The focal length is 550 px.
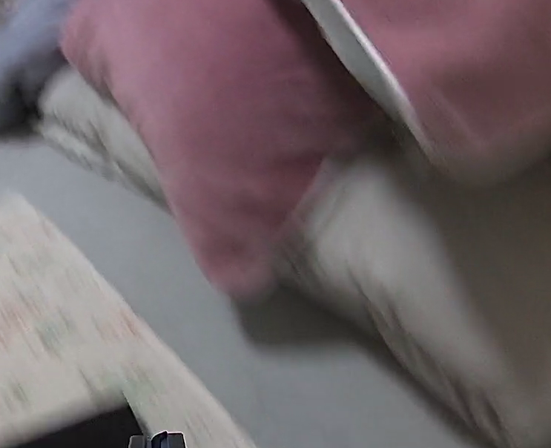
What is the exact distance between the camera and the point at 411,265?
226 millimetres

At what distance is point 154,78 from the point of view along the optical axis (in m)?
0.31

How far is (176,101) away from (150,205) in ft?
0.77

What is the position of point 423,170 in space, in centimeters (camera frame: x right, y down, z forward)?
(7.0, -2.7, 25.4)

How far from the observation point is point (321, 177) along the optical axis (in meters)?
0.26

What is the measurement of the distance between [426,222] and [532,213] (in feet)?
0.16

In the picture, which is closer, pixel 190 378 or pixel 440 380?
pixel 440 380

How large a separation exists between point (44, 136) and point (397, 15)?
28.62 inches

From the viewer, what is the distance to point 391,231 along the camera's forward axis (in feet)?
0.78

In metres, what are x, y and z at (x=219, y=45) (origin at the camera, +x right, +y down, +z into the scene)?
(-0.026, -0.092, 0.272)

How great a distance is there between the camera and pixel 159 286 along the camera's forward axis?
1.251 ft

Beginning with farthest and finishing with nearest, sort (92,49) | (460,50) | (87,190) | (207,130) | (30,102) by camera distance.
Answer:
(30,102) → (87,190) → (92,49) → (207,130) → (460,50)

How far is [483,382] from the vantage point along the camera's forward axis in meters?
0.20

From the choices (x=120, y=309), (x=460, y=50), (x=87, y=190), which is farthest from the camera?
(x=87, y=190)

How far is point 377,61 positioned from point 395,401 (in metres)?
0.18

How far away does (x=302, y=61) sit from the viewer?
0.820ft

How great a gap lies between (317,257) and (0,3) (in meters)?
2.22

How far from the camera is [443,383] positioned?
230 mm

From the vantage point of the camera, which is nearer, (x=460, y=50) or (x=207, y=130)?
(x=460, y=50)

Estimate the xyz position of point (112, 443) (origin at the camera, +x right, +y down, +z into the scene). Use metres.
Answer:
(-0.082, 0.113, 0.258)

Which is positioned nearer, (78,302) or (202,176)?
(202,176)

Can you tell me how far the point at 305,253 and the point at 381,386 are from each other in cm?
8.3

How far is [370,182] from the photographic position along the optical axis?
260 millimetres
